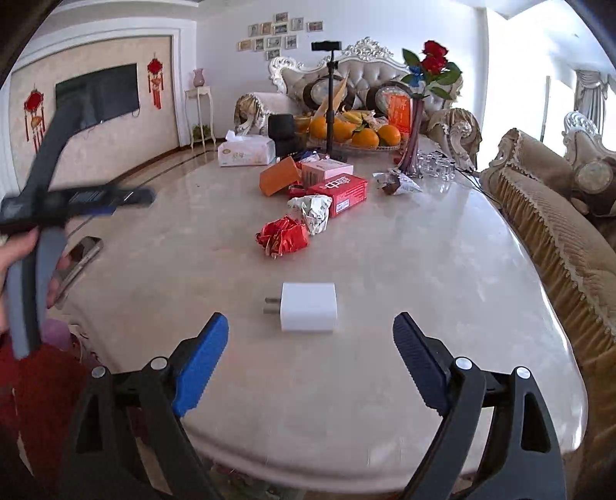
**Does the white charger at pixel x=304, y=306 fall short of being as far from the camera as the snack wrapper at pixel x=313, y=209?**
yes

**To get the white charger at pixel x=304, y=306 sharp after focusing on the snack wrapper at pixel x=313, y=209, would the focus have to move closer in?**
yes

